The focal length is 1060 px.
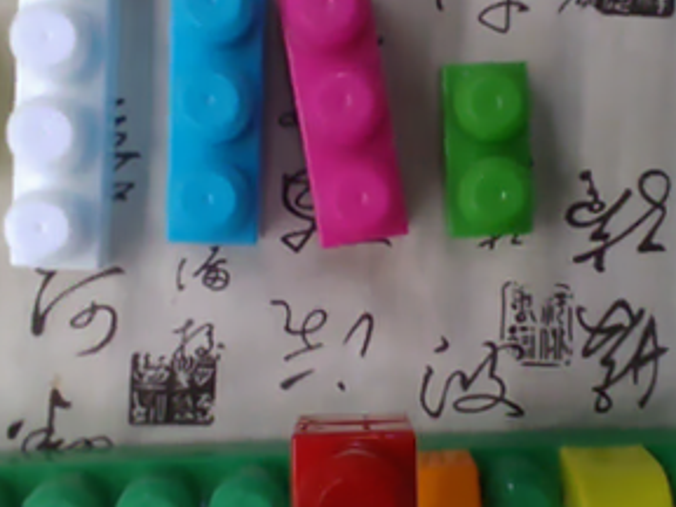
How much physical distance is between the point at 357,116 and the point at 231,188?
0.047 meters

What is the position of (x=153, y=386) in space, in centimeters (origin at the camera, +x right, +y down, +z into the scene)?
(-6.8, 4.9, 39.7)

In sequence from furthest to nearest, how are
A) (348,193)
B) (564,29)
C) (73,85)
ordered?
(564,29) → (73,85) → (348,193)

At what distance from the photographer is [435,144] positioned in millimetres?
394

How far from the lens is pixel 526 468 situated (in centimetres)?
37.0

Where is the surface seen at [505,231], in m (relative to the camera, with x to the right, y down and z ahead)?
(0.058, -0.008, 0.366)

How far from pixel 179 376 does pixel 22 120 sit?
0.109 m

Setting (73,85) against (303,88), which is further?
(73,85)

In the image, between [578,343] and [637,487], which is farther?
[578,343]

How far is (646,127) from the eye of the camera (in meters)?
0.396

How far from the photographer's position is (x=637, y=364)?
1.316 ft

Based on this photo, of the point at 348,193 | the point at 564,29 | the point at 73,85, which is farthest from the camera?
the point at 564,29

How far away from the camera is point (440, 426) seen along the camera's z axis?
40.2 centimetres

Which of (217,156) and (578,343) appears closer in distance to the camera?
(217,156)

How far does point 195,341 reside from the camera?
39.6cm

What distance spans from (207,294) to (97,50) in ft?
0.314

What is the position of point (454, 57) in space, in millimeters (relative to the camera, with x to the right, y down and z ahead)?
(43, -73, 393)

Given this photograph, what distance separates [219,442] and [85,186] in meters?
0.108

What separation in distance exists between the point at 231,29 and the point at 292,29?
0.020 meters

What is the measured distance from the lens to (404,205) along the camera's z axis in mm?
358

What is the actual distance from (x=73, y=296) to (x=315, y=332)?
0.090 m

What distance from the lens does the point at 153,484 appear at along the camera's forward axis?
1.193ft

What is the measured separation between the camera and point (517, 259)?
1.307 feet
